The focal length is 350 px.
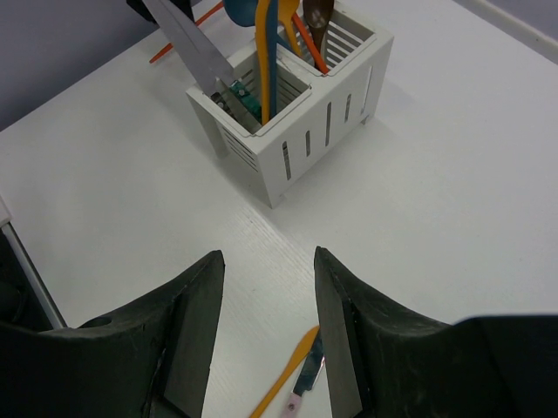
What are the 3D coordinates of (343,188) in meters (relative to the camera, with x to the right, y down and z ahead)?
(0.077, -0.028, 0.424)

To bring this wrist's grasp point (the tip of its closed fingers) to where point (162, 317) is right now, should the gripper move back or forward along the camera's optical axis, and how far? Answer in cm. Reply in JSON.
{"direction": "back", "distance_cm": 7.1}

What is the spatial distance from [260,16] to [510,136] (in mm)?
341

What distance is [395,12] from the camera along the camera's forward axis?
0.52 meters

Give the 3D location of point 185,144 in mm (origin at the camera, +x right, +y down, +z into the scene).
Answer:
(-130, -90, 467)

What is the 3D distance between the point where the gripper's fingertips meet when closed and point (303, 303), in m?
0.25

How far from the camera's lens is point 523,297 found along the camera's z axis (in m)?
0.36

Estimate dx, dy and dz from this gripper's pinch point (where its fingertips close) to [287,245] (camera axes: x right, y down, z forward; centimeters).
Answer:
(1.3, 2.0, 25.5)

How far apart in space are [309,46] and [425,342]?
0.38 m

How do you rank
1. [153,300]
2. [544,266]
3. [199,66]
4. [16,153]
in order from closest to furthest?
[153,300]
[199,66]
[544,266]
[16,153]

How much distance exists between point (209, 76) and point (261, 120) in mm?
70

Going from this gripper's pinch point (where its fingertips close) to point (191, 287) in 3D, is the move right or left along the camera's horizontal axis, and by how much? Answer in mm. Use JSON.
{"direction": "left", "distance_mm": 21}

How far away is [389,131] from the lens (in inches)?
17.64

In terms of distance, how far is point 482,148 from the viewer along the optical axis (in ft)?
1.40

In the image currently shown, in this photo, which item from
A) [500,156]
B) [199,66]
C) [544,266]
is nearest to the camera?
[199,66]

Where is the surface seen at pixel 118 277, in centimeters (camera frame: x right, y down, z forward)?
(-19.4, 7.9, 40.8)

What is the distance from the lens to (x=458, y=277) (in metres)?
0.38

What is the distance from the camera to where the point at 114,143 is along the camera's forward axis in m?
0.48

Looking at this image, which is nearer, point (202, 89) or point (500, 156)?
point (202, 89)

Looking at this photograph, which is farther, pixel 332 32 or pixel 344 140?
pixel 344 140

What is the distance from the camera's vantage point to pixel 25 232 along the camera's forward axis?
17.32 inches

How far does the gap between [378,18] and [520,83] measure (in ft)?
0.72

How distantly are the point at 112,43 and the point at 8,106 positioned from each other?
18.6 centimetres

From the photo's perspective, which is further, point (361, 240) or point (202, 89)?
point (361, 240)

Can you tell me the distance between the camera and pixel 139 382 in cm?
6.2

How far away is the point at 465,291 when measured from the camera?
0.37m

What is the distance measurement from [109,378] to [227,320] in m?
0.34
